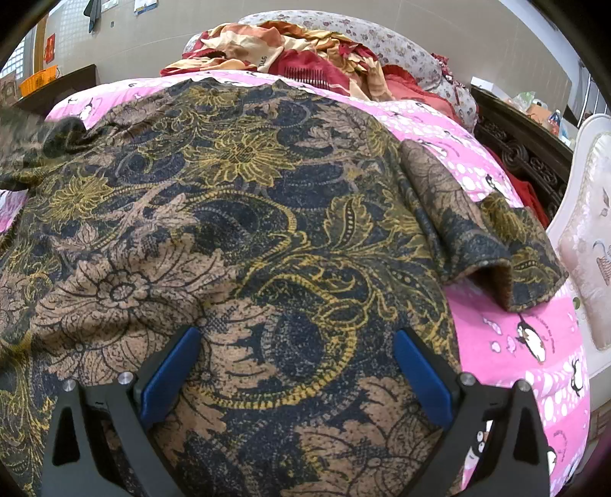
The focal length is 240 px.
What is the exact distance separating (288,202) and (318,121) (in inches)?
4.74

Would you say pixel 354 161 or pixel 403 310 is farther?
pixel 354 161

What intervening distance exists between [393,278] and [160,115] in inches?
11.75

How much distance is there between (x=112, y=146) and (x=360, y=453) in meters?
0.33

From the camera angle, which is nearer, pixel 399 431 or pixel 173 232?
pixel 399 431

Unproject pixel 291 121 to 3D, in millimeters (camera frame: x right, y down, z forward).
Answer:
(-4, -145, 213)

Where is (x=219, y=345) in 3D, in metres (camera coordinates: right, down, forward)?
(-0.035, 0.039, 0.099)

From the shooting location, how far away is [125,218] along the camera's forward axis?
0.13 m

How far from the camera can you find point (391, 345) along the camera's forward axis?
0.10 metres

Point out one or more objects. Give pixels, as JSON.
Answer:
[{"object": "pink bed sheet", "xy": [508, 337]}]

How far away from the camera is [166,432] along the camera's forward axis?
2.66 inches

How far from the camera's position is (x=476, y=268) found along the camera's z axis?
0.10 meters

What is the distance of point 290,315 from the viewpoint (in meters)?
0.11

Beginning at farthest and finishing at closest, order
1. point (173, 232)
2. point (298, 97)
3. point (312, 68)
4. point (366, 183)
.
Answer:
point (312, 68)
point (298, 97)
point (366, 183)
point (173, 232)

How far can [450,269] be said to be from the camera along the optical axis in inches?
4.61

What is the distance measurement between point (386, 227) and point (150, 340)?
16.0 cm

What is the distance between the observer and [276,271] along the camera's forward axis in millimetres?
127

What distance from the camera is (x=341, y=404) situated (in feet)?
0.28
